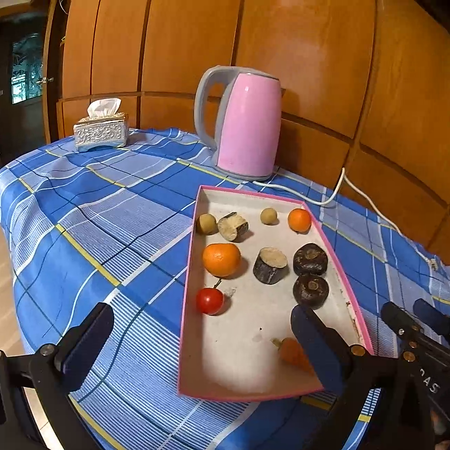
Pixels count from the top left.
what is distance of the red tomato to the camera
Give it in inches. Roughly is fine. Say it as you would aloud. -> seven inches
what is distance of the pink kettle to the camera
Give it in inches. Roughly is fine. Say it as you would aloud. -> fifteen inches
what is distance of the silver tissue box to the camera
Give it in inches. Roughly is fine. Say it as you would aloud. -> twenty-one inches
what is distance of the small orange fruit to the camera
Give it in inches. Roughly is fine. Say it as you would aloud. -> six inches
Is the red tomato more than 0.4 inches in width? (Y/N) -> Y
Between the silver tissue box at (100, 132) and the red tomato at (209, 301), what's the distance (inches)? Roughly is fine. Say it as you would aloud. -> twenty-four inches
